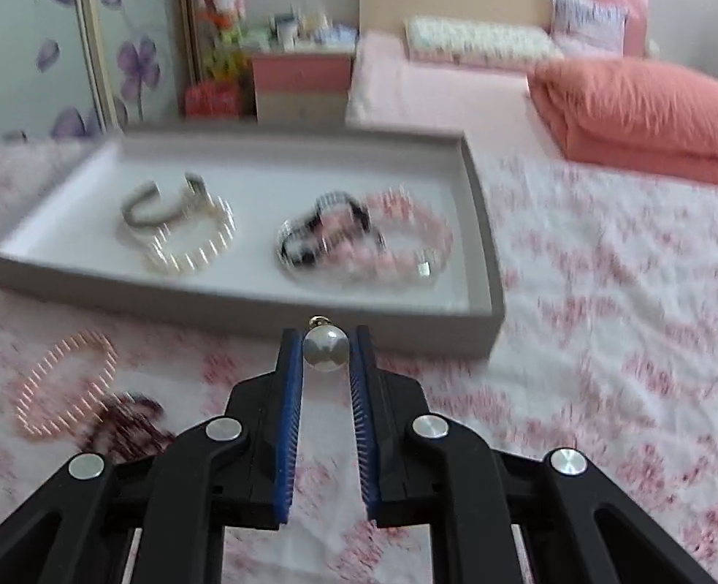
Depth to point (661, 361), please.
I'd say 22.3 centimetres.

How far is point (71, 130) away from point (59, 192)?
About 125.8 centimetres, straight-line.

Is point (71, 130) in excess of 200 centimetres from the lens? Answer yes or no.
No.

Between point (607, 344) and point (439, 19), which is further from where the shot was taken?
Looks like point (439, 19).

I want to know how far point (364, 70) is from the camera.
150.9 centimetres, roughly.

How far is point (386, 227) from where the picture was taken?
It's roughly 30.6 centimetres from the lens.

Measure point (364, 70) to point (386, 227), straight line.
Estimated: 142.3 centimetres.

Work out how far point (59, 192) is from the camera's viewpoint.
Roughly 30.2 centimetres.

